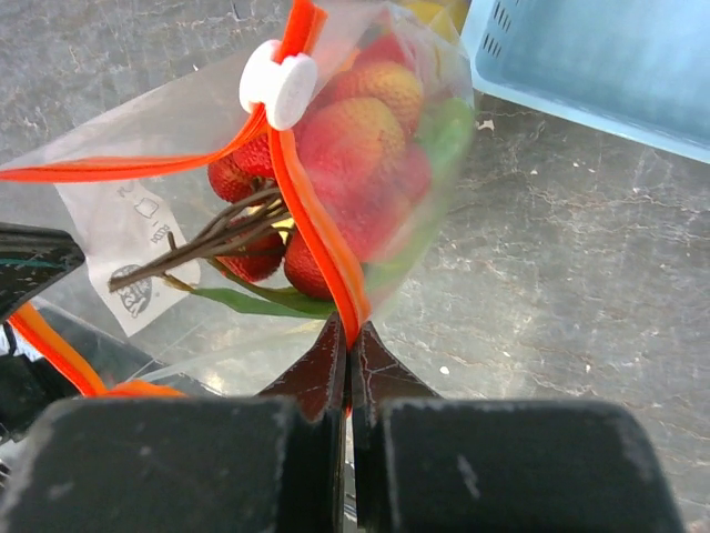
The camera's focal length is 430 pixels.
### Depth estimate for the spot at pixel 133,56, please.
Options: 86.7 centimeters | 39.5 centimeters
39.5 centimeters

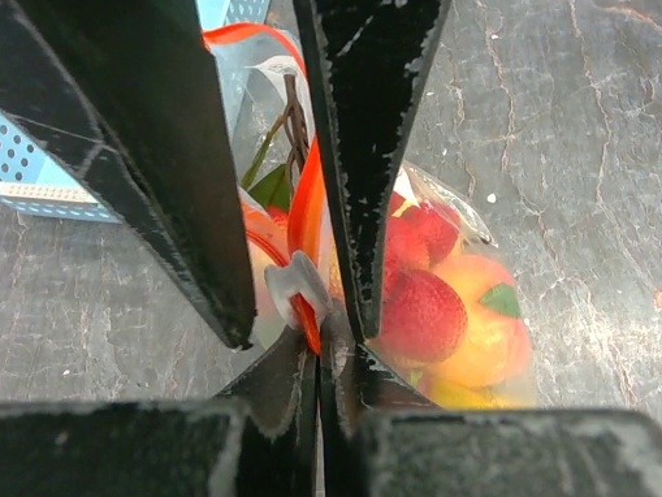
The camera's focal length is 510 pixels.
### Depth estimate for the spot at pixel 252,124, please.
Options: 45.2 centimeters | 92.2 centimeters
45.2 centimeters

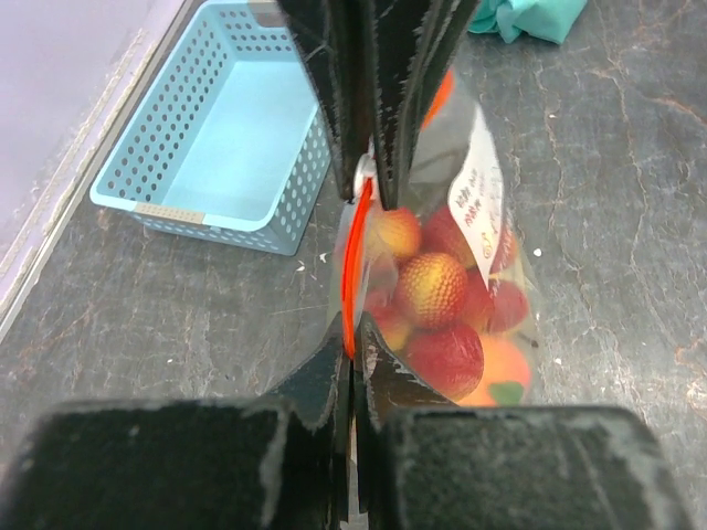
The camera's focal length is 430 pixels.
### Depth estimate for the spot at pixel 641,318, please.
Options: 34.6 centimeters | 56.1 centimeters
34.6 centimeters

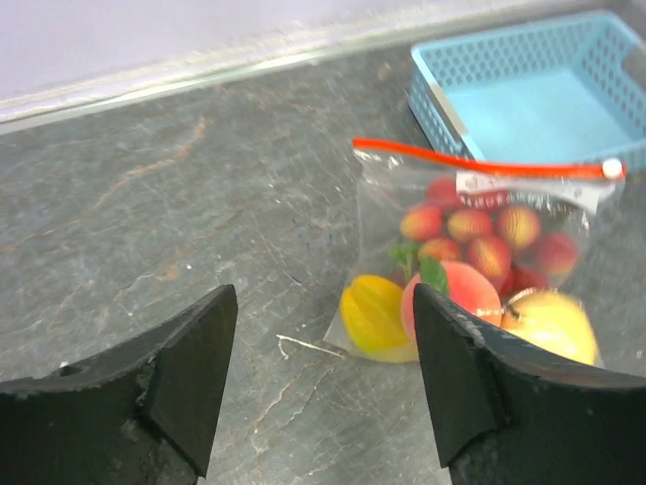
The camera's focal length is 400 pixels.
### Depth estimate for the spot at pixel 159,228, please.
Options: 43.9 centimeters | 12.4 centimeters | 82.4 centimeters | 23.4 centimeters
43.9 centimeters

